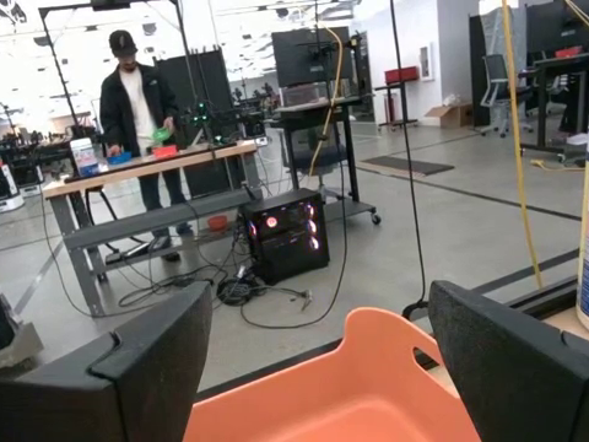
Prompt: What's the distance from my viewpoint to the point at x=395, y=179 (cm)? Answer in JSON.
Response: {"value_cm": 364.7}

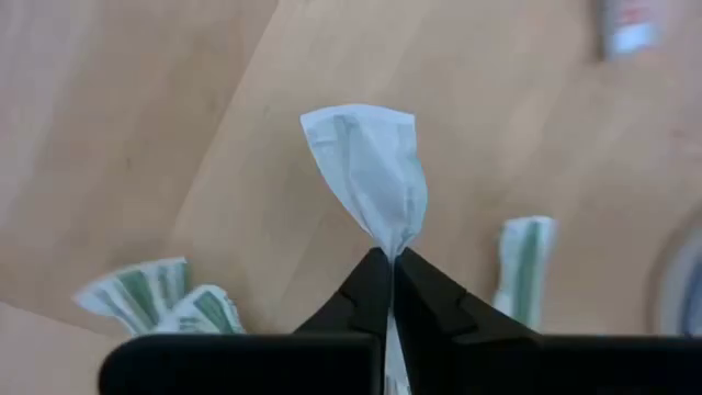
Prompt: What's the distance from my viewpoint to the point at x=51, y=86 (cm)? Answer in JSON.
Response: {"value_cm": 11.0}

